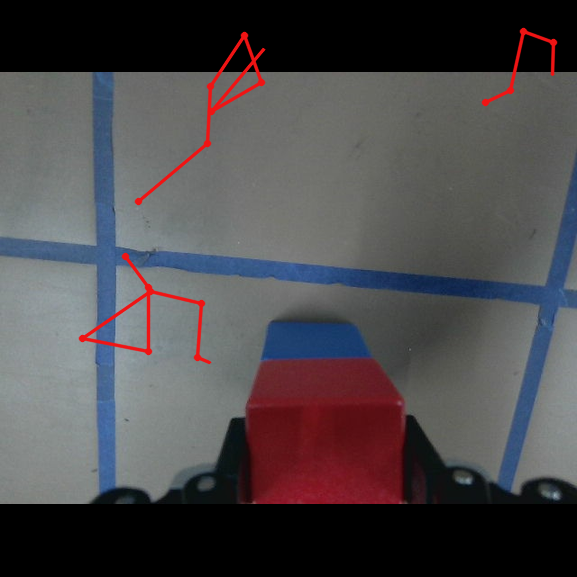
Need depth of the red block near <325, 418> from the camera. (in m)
around 0.135 m

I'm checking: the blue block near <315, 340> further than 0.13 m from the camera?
yes

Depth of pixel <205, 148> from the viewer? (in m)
around 0.206 m

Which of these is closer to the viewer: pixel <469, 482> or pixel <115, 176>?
pixel <469, 482>

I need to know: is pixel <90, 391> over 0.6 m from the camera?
no

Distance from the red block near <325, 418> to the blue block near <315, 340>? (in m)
around 0.067 m

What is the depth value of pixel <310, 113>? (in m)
around 0.202 m

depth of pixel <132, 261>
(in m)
around 0.219 m

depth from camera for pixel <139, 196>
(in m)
around 0.211 m

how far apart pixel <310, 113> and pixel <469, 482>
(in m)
around 0.169 m

